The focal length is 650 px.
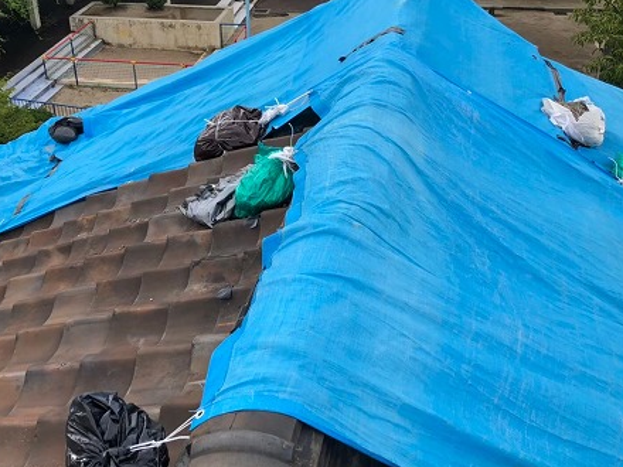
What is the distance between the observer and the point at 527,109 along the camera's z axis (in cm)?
553

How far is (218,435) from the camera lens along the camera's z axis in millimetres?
2278

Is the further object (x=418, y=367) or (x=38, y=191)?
(x=38, y=191)

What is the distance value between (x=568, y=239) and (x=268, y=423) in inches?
97.6

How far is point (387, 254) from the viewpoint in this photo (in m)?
3.00

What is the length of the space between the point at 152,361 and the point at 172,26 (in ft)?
72.1

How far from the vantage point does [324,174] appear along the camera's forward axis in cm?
352

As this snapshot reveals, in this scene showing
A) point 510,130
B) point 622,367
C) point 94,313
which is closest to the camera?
point 622,367

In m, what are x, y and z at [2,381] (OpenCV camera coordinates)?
(-1.86, 0.89, 3.76)

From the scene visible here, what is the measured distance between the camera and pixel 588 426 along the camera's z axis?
9.03ft

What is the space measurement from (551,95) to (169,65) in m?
17.6

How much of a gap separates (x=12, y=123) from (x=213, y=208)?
9.05 metres

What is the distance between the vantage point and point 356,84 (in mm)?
4622

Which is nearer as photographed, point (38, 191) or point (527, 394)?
point (527, 394)

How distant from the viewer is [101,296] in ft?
13.9

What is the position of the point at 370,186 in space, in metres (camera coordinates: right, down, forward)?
(0.29, -0.24, 3.32)

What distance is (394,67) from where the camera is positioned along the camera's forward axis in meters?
4.65

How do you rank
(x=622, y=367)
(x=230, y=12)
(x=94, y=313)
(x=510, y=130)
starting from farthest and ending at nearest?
(x=230, y=12), (x=510, y=130), (x=94, y=313), (x=622, y=367)

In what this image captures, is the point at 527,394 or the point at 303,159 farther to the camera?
the point at 303,159

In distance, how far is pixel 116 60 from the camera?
75.2 ft

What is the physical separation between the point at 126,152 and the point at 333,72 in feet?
7.55

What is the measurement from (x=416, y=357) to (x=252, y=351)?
666 millimetres

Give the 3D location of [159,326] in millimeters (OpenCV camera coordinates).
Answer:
(-893, 544, 3756)
